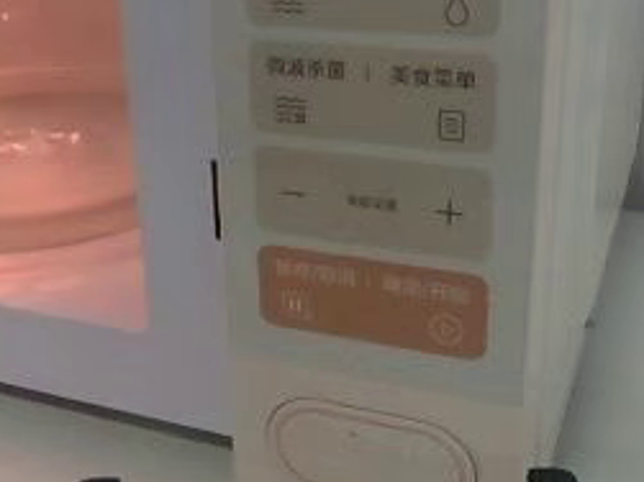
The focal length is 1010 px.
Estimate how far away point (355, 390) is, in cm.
26.0
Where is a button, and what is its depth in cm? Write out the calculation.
Location: (393, 460)
Endpoints: (268, 434), (477, 478)
Span in the image = √((477 − 268)² + (478 − 434)²) = 214 px
True span ≈ 5.7 cm
Depth = focal length × true span / span in the image = 1010 × 5.7 / 214 = 26.9 cm
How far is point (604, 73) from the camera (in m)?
0.300
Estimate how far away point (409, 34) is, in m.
0.222
